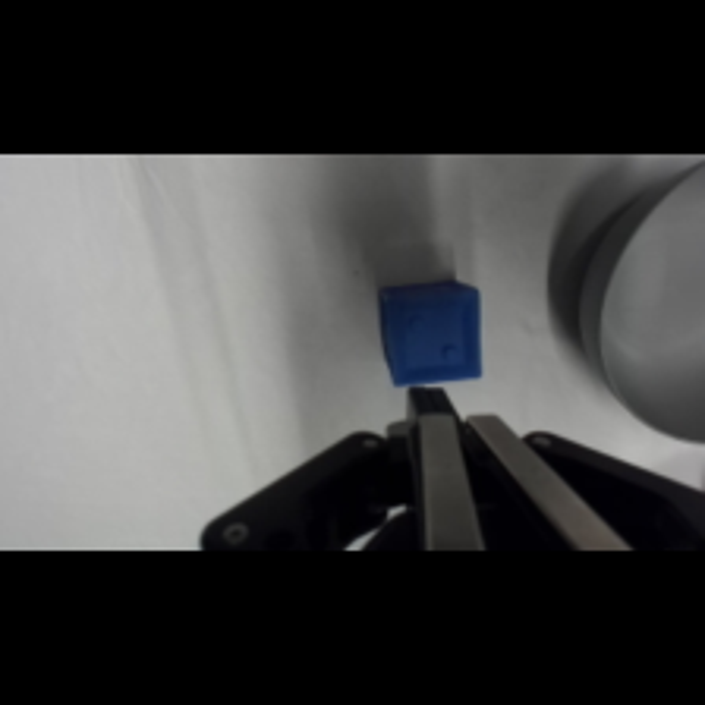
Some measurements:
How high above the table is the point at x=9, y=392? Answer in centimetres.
0.0
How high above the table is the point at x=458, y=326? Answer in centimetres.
4.8
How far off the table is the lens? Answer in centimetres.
27.9
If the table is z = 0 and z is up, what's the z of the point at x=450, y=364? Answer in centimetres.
4.8
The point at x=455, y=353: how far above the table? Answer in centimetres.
4.9
